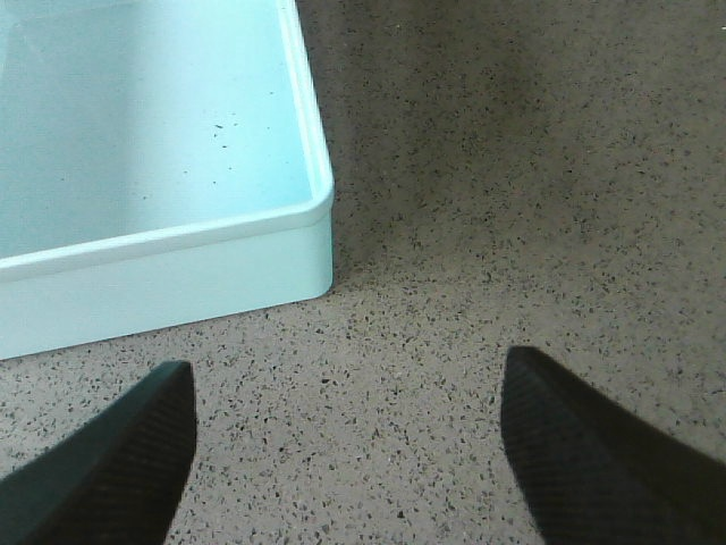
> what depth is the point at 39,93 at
40.6 centimeters
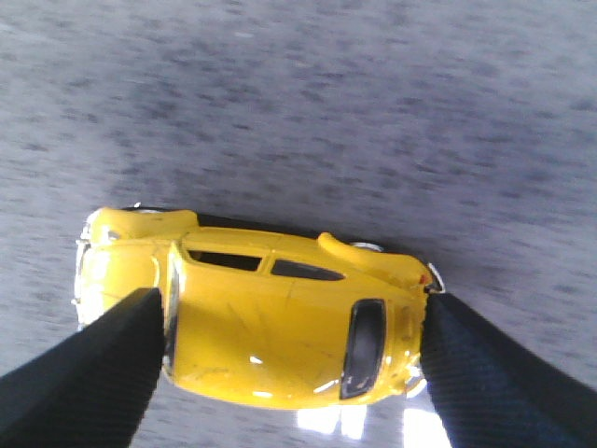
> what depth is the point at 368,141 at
14.0 centimeters
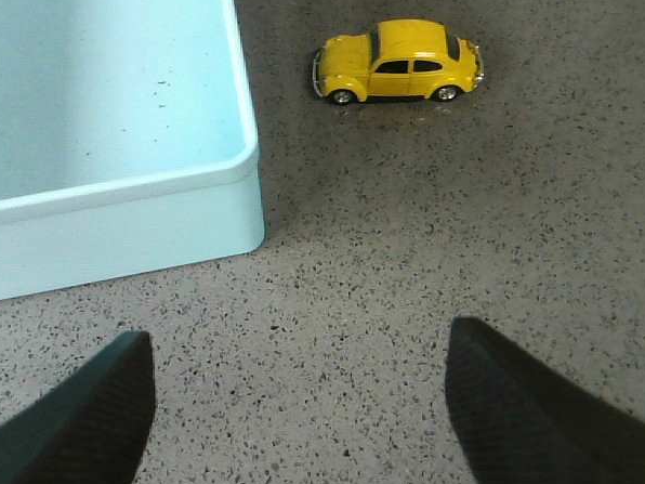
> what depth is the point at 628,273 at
29.8 centimeters
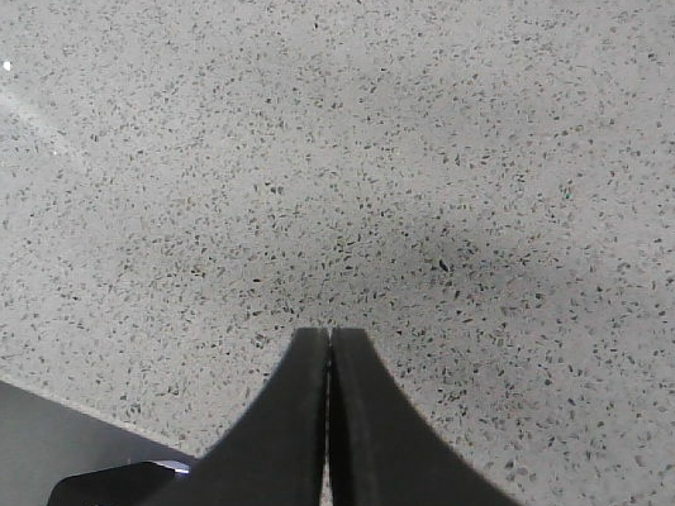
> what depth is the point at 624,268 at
25.6 centimeters
